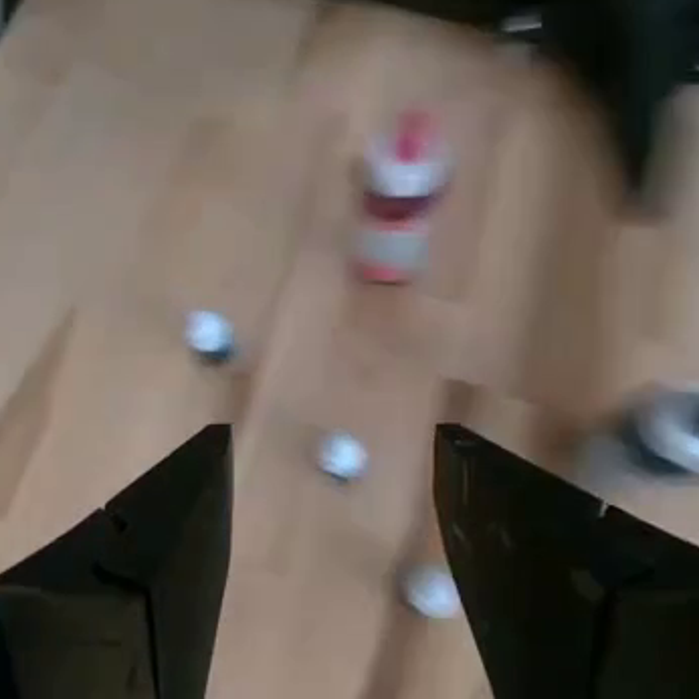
How far past the fingertips, in the pointing direction, is the small bottles @ (342, 457)?
0.147 m

Find the depth of the pink bottle @ (392, 205).
0.270 m

Which side of the fingers is the pink bottle @ (392, 205) on, and how far over?
right: 0.036 m

